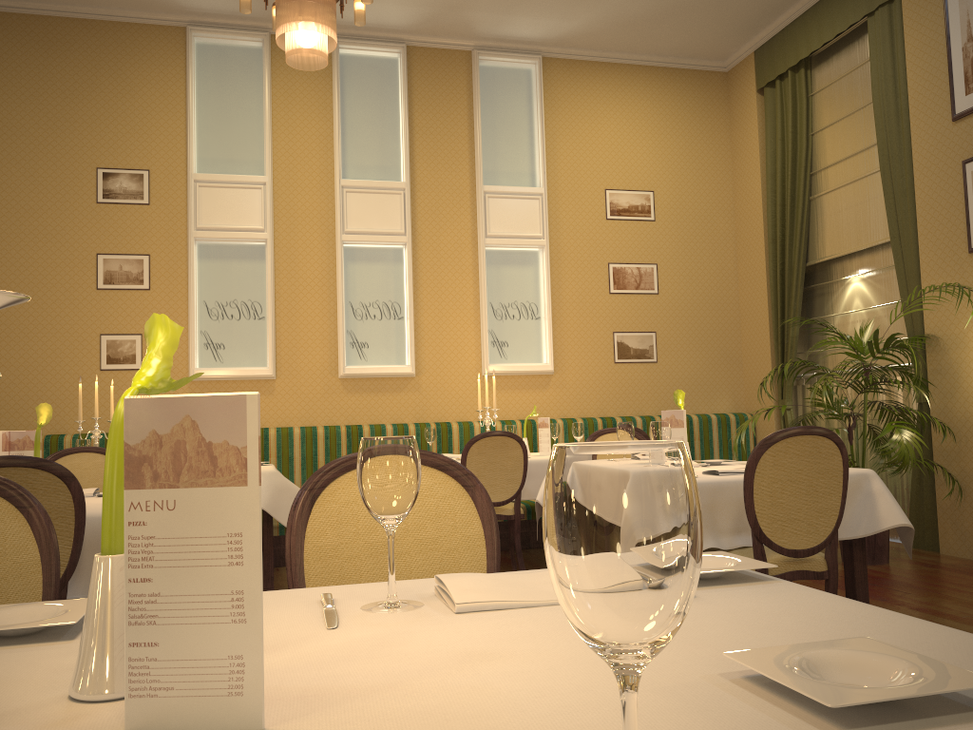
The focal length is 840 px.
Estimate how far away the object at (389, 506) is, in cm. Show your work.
Opposite edges: (387, 437), (394, 611)
Physical span ≈ 23.7 cm
Apparent span = √((394 - 387)² + (611 - 437)²) = 174 px
Distance from the camera = focal length · physical span / apparent span = 840 · 23.7 / 174 = 114.4 cm
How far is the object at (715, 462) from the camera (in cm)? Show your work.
Opposite edges: (694, 463), (735, 461)
Physical span ≈ 20.4 cm
Apparent span = √((735 - 694)² + (463 - 461)²) = 41 px
Distance from the camera = focal length · physical span / apparent span = 840 · 20.4 / 41 = 418.0 cm
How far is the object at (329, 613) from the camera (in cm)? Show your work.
Opposite edges: (326, 592), (333, 629)
Physical span ≈ 4.9 cm
Apparent span = √((333 - 326)² + (629 - 592)²) = 38 px
Distance from the camera = focal length · physical span / apparent span = 840 · 4.9 / 38 = 108.3 cm
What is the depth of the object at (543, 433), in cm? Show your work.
Opposite edges: (543, 416), (544, 454)
Physical span ≈ 27.6 cm
Apparent span = √((544 - 543)² + (454 - 416)²) = 38 px
Distance from the camera = focal length · physical span / apparent span = 840 · 27.6 / 38 = 610.1 cm
